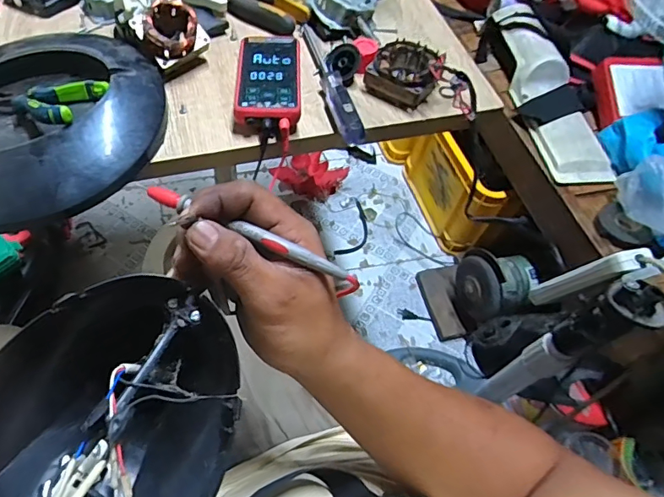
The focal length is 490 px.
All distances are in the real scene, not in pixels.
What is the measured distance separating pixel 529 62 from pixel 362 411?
102.8 centimetres

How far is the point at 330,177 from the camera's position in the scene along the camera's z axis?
4.696 ft

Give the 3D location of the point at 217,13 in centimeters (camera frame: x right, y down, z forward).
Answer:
(-16.5, -32.7, 67.3)

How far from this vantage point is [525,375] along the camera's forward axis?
2.377 feet

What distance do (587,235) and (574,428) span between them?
0.391 metres

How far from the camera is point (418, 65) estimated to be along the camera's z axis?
2.035 feet

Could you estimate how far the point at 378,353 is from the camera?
335 mm

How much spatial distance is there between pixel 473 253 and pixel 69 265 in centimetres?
98.5

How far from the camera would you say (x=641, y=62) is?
1.125 meters

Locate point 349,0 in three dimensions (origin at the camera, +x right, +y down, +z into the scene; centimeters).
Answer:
(1.4, -31.4, 64.5)

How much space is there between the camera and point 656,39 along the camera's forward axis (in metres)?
1.184

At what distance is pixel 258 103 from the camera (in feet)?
1.755

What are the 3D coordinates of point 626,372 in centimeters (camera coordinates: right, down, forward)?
(53.6, 23.7, 102.0)

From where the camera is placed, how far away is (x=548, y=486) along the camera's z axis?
0.367 meters

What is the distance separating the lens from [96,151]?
1.549 feet

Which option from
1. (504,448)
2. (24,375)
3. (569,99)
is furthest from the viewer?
(569,99)

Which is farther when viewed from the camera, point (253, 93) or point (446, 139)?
point (446, 139)

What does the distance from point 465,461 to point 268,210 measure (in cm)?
23.0

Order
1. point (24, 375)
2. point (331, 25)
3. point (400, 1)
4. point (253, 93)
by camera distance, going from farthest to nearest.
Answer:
point (400, 1) → point (331, 25) → point (253, 93) → point (24, 375)

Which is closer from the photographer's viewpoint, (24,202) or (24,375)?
(24,375)

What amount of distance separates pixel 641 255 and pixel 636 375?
0.565 m

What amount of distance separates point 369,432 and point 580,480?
145 mm

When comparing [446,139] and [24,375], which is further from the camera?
[446,139]
